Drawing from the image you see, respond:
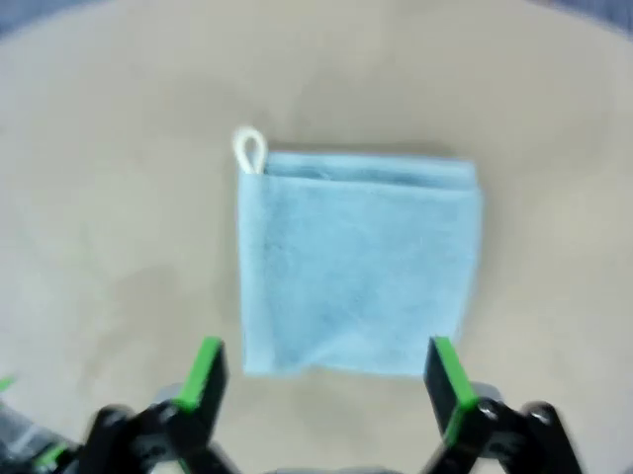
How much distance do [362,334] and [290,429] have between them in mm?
152

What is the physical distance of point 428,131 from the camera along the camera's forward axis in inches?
9.42

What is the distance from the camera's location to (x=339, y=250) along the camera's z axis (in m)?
0.277

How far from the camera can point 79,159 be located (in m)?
0.271

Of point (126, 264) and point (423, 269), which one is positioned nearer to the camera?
point (423, 269)

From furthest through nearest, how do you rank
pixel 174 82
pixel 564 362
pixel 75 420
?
pixel 75 420
pixel 564 362
pixel 174 82

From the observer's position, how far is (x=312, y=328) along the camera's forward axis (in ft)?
0.984

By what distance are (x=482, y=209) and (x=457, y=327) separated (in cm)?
10.4

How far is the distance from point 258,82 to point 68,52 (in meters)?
0.191

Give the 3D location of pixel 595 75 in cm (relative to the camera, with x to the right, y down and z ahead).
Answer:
(22.5, -13.6, 20.4)

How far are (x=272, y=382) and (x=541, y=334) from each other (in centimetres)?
26.4

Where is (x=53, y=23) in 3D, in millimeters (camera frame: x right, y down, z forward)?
(-249, -208, 224)

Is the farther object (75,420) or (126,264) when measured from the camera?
(75,420)

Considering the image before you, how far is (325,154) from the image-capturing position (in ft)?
0.829

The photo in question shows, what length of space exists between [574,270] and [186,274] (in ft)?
1.132

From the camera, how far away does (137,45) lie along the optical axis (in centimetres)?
23.2

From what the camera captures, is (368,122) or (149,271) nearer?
(368,122)

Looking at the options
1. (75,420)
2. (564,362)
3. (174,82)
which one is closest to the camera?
(174,82)

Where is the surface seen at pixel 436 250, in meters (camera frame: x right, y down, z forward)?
(0.092, 0.005, 0.269)

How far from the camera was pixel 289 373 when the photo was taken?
12.74 inches

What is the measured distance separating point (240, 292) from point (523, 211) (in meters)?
0.243

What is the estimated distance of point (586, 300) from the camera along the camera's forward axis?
0.271m

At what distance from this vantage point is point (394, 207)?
26.1cm
